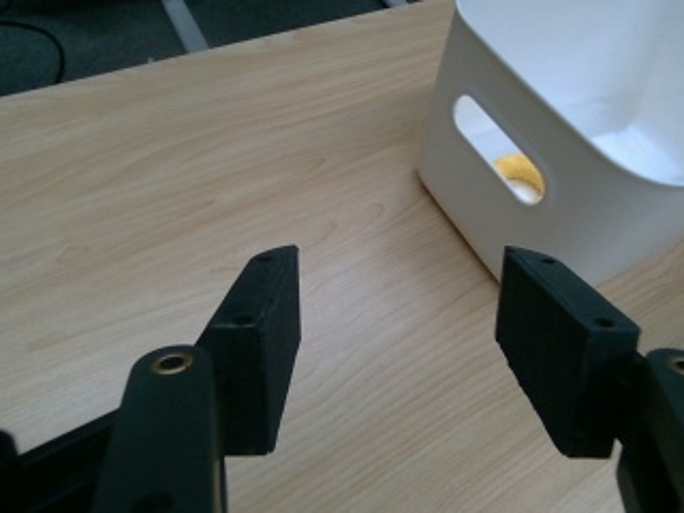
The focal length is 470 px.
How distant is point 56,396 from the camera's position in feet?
0.91

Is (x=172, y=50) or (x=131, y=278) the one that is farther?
(x=172, y=50)

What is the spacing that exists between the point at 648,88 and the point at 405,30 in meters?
0.25

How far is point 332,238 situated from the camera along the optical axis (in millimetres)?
354

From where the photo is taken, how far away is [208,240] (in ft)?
1.13

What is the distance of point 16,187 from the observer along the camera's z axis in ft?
1.16

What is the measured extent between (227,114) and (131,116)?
0.08 m

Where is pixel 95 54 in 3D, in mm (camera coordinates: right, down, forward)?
(-733, -601, 1393)

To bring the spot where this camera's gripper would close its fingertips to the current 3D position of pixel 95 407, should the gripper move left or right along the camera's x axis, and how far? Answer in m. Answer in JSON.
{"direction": "left", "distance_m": 0.158}

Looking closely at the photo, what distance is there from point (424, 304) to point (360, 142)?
16.4 cm

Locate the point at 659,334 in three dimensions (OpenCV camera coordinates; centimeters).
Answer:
(23.5, 5.8, 33.5)

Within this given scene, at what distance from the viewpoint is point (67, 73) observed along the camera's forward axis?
1337mm

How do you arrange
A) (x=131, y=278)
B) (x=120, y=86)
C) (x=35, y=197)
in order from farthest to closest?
1. (x=120, y=86)
2. (x=35, y=197)
3. (x=131, y=278)

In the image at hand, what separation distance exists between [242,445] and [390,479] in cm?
21.7

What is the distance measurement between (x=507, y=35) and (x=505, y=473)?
0.30 metres

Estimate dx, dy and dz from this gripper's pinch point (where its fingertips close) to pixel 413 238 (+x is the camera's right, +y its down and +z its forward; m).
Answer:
(0.043, -0.022, 0.248)

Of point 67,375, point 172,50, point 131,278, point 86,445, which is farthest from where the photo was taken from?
point 172,50

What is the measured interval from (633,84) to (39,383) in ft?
1.76

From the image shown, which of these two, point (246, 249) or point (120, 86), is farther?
point (120, 86)

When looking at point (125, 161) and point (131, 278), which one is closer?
point (131, 278)

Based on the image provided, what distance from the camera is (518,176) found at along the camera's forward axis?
39.4cm

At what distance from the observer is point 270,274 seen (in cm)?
9.1

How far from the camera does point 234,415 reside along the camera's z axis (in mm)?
78

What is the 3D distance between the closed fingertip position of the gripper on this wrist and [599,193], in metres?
0.17

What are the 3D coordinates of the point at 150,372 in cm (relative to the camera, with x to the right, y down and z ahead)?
(-2.7, 1.7, 6.7)

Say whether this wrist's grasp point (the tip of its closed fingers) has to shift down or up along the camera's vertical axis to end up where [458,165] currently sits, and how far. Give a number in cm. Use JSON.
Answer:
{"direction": "up", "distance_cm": 7.0}

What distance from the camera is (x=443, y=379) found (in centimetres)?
30.3
